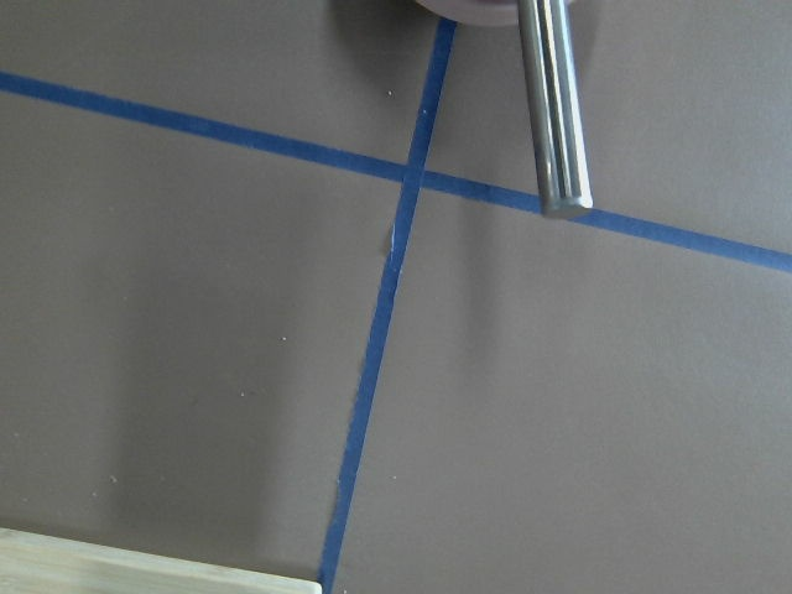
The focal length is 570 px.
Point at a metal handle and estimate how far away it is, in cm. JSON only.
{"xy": [553, 111], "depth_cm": 21.2}
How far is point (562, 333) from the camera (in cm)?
32.8
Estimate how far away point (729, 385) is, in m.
0.33
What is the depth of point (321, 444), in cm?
32.5
